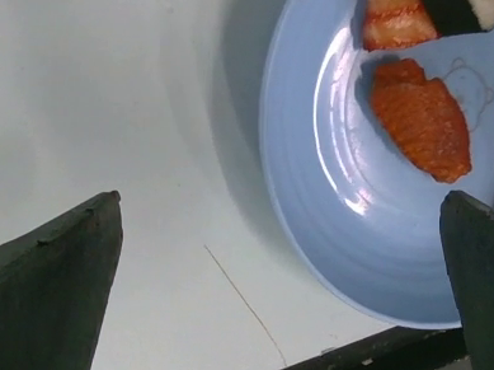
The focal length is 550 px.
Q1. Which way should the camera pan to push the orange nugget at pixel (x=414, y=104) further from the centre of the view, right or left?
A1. left

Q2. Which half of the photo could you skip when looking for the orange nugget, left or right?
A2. left

